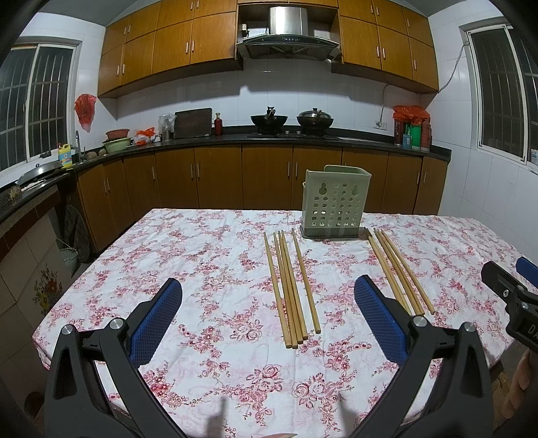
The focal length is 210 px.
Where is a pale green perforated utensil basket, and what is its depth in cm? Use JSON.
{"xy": [335, 193], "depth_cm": 38.2}
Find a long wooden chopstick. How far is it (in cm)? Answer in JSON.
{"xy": [268, 250], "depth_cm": 38.2}
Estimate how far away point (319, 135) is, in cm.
161.8
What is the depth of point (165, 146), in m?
1.45
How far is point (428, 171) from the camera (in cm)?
142.1
